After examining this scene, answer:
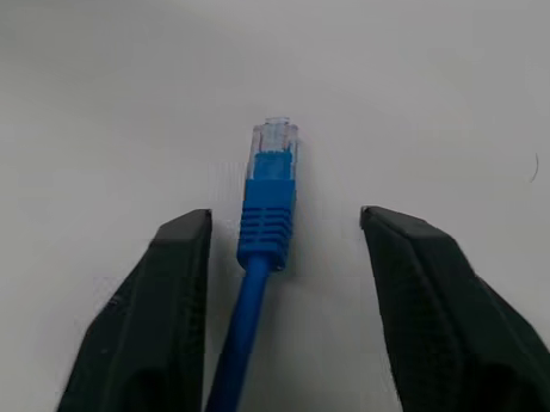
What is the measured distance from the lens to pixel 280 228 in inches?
3.74

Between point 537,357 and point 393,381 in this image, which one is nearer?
point 537,357

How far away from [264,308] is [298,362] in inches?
0.51

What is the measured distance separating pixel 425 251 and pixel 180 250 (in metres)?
0.04

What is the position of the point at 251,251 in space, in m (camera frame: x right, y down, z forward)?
(-0.005, 0.009, 0.092)

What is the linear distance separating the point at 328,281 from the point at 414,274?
0.105 ft

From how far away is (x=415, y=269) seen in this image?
0.07m

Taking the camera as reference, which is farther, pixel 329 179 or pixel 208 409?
pixel 329 179

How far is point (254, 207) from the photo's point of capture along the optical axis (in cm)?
9.7

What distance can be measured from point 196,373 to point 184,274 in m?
0.01

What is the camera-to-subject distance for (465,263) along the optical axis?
73mm

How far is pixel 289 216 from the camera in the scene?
0.10 meters

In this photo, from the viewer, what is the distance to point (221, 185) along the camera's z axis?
0.368 ft

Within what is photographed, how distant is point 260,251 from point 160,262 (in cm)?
2.5

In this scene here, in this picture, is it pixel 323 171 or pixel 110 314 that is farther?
pixel 323 171

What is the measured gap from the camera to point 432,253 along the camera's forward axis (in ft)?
0.24

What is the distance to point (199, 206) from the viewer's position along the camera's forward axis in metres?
0.11

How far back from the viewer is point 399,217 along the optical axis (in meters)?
0.09

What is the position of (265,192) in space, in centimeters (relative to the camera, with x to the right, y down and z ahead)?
(-0.2, -0.3, 9.9)

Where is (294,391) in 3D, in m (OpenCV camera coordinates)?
(0.003, 0.034, 0.089)

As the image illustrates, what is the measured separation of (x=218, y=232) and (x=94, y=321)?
0.04 meters
